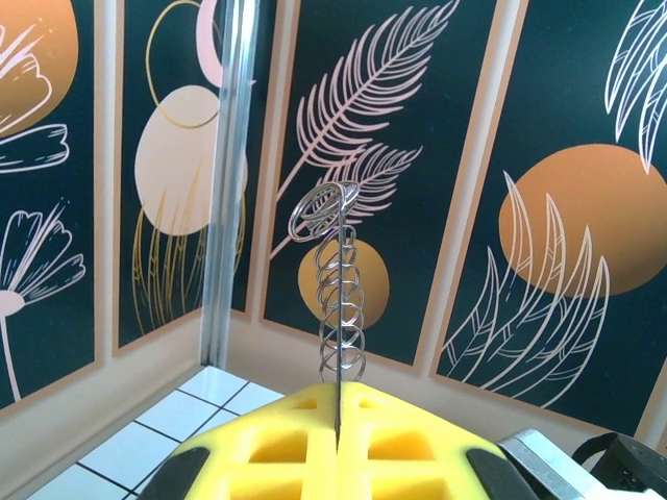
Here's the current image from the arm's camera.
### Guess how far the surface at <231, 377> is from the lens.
about 0.812 m

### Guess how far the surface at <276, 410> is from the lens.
about 0.077 m

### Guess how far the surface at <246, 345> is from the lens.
about 0.863 m

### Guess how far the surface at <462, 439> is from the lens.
about 0.067 m

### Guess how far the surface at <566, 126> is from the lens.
about 0.583 m

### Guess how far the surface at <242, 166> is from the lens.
about 0.779 m

